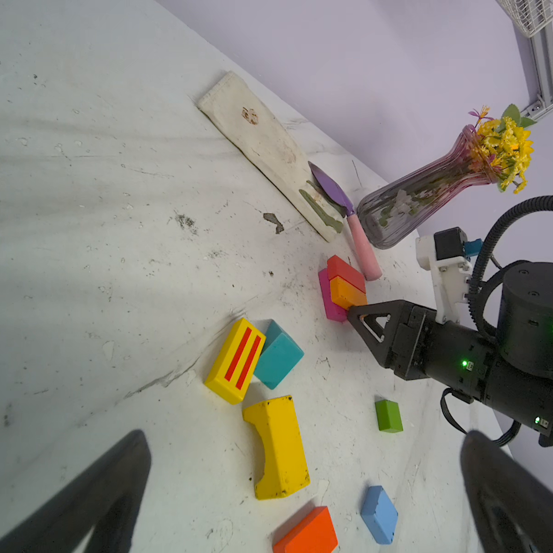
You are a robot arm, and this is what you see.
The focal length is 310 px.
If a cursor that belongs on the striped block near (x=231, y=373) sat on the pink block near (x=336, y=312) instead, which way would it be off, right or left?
right
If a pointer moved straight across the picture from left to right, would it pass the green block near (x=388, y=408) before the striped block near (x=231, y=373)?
no
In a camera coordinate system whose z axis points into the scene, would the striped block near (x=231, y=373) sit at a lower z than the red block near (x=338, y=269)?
yes
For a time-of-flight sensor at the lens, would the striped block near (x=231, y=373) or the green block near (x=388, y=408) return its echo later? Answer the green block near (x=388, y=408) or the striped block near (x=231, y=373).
the green block
